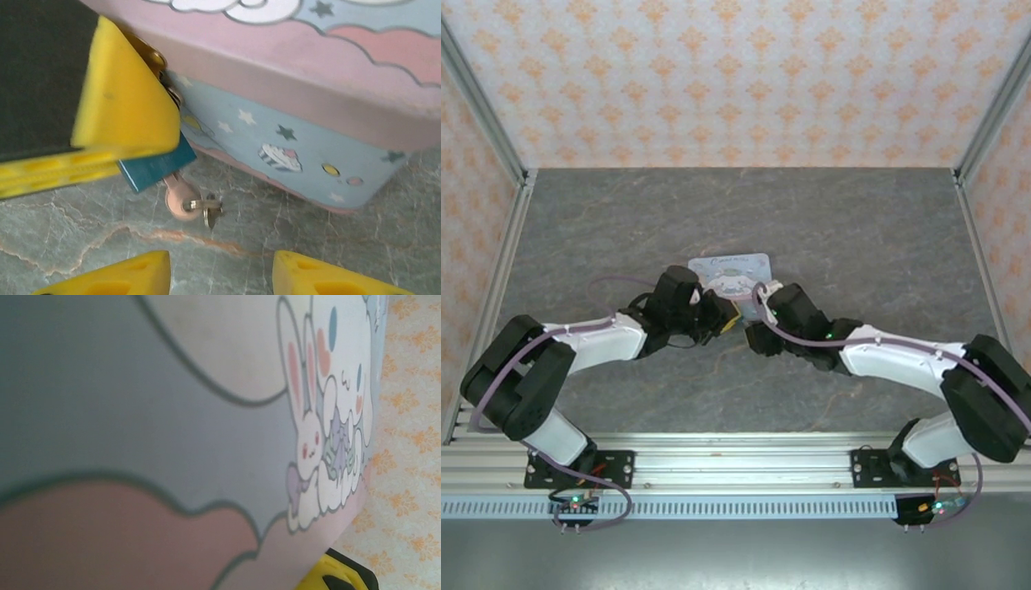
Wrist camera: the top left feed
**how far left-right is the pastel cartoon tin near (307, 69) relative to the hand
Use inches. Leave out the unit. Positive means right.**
+0.7

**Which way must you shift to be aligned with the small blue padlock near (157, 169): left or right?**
left

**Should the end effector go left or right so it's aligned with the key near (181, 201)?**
left

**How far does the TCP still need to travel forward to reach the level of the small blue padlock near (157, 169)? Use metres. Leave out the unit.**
0.014

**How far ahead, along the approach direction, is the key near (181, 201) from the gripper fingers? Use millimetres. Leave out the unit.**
10

